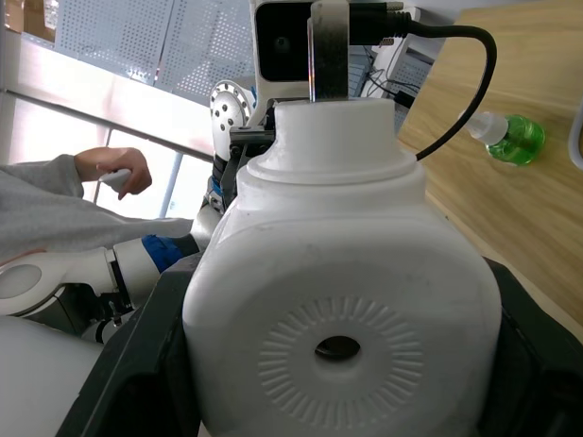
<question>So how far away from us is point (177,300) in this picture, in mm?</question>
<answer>72 mm</answer>
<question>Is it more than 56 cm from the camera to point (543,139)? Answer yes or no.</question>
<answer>no</answer>
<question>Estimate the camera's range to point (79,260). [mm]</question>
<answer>311 mm</answer>
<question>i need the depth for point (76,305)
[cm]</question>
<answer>29.2 cm</answer>
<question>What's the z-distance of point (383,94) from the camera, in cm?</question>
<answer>85.7 cm</answer>
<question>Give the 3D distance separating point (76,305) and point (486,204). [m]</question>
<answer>0.396 m</answer>
